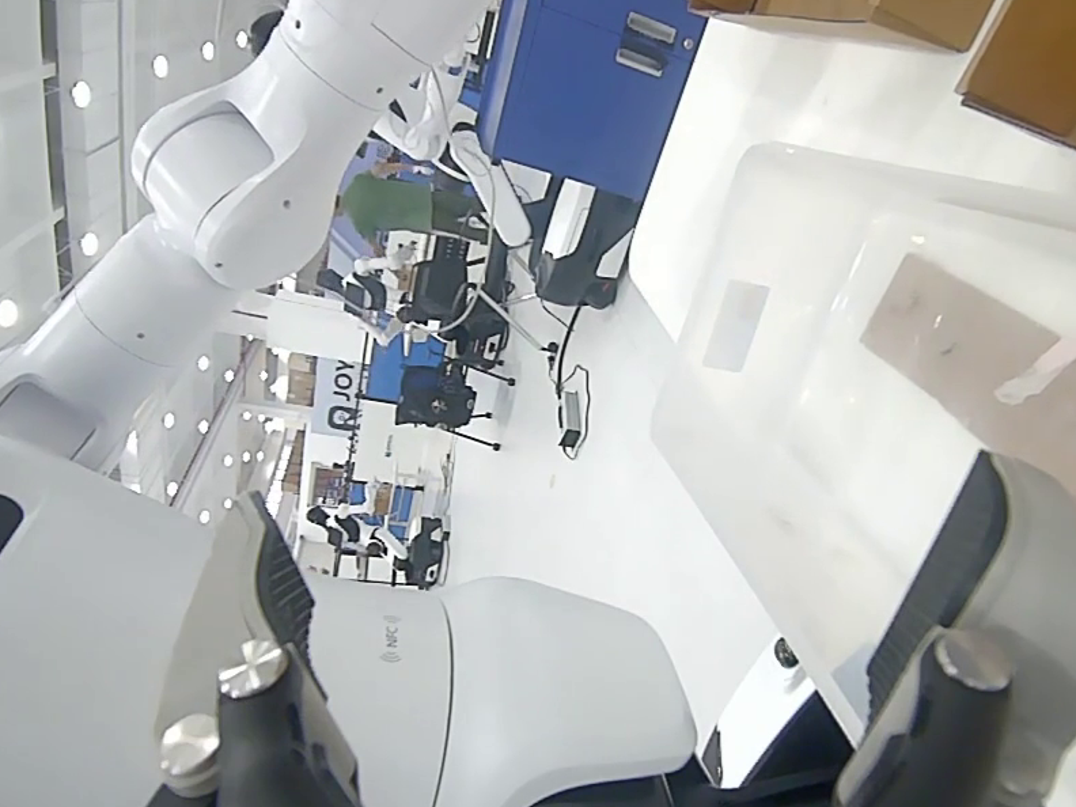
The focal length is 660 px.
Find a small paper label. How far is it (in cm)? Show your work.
Location: (730, 325)
Edges: (721, 368), (749, 283)
Size in pixels = √((749 − 721)² + (368 − 283)²) = 89 px
Physical size ≈ 5.7 cm
Depth = focal length × physical size ÷ size in pixels = 660 × 5.7 ÷ 89 = 42.3 cm
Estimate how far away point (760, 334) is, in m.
0.43
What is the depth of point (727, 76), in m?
0.62
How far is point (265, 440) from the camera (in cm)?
534.8
